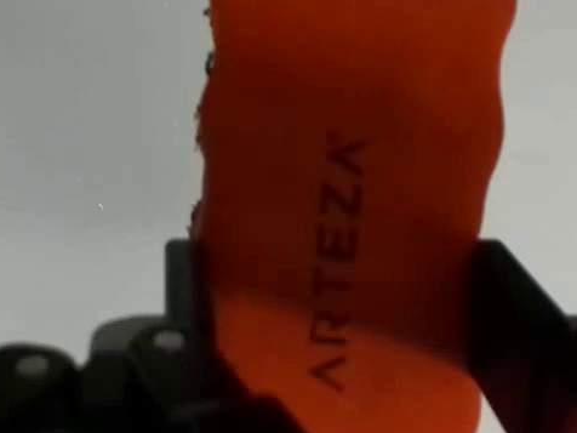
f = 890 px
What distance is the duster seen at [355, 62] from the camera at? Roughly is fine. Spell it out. Fifteen centimetres
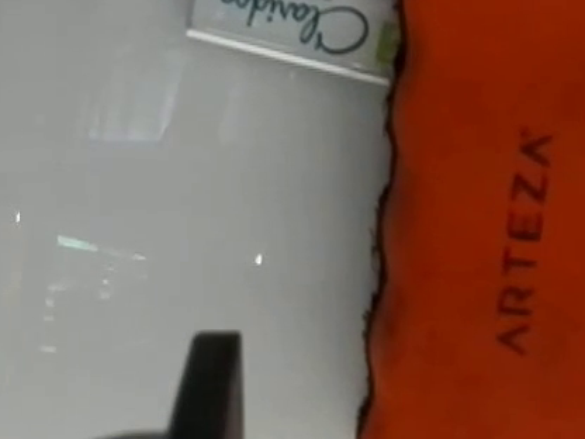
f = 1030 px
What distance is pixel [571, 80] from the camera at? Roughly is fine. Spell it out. Twenty-one centimetres
